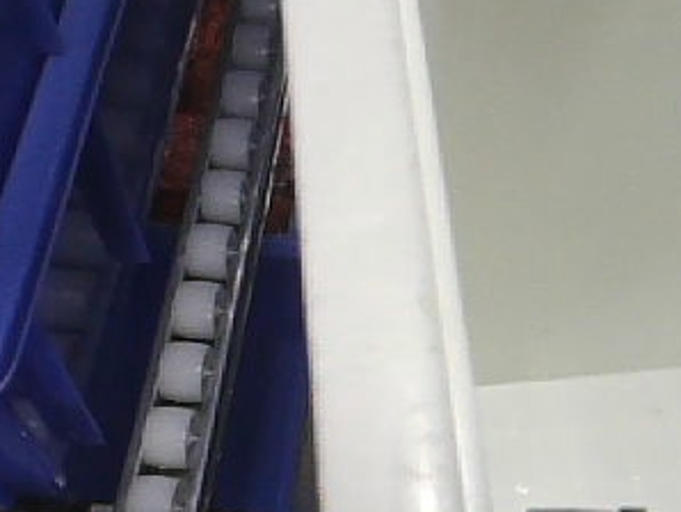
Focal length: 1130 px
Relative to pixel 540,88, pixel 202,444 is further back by 302 mm.
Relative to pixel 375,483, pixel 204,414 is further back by 415 mm.
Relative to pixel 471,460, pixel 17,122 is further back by 305 mm.
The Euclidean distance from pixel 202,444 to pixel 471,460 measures 413 mm.
